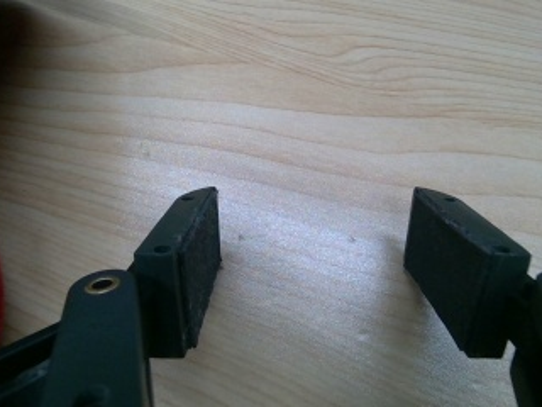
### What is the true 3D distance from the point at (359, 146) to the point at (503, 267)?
roughly 7.3 cm

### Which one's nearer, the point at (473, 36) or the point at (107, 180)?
the point at (107, 180)

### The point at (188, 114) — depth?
roughly 13.6 cm

